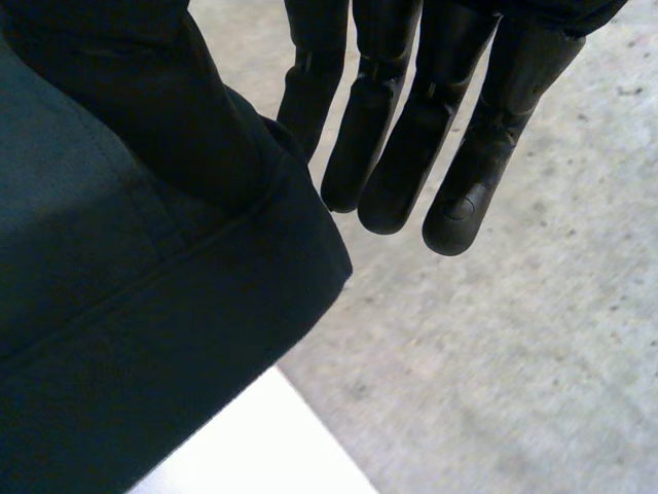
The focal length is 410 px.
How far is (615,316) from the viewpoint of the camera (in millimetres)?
458

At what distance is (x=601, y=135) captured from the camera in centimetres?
47.9

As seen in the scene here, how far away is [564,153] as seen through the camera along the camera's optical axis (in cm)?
49.1

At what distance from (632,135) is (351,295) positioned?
0.392 metres

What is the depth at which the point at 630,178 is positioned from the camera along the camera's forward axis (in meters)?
0.465

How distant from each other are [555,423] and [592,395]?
52mm

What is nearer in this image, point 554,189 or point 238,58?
point 554,189

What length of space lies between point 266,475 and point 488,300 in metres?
0.328

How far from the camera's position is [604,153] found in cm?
47.7

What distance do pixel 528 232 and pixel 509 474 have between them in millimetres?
292

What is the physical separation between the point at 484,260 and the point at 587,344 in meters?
0.147

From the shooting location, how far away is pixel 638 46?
1.559 ft

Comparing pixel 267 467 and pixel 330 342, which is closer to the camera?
pixel 267 467

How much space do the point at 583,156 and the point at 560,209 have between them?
0.068 metres

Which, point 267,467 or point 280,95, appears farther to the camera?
point 280,95

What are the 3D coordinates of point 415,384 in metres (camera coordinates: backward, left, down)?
(-0.525, -0.117, 0.183)

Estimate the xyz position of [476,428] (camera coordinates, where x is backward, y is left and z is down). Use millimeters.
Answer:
(-495, -186, 228)

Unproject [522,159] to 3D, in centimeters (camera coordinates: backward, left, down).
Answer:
(-50.7, -24.8, -10.6)

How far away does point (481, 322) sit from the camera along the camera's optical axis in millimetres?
505

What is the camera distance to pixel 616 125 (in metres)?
0.475

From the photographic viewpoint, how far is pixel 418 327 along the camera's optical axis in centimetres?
53.0
